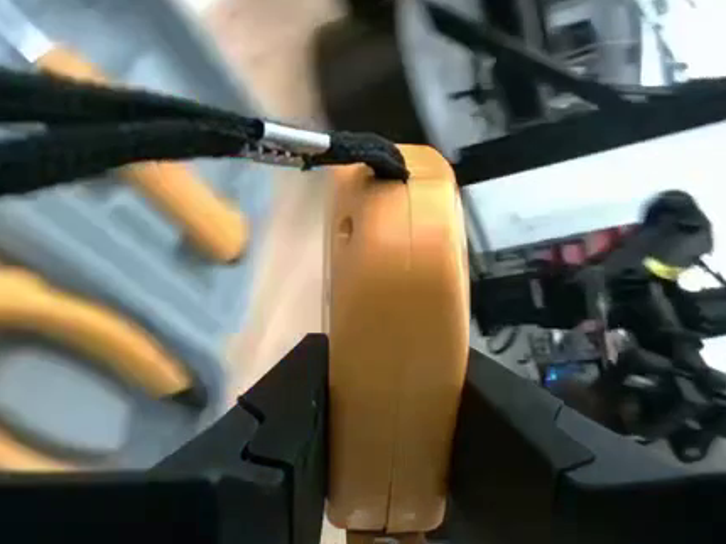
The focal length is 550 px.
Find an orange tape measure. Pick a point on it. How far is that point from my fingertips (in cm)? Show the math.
Where the fingertips would meet: at (390, 359), depth ≈ 11.0 cm
Orange tape measure: at (389, 335), depth ≈ 7.8 cm
Forward = object depth - fingertip depth = 7.8 - 11.0 = -3.2 cm
Right of the fingertips ≈ -0.3 cm
Down from the fingertips ≈ -0.9 cm
Straight-line distance = √(forward² + right² + down²) = √((-3.2)² + (-0.3)² + (-0.9)²) = 3.3 cm
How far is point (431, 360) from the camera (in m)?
0.079
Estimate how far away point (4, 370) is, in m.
0.144
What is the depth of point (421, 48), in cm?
45.3
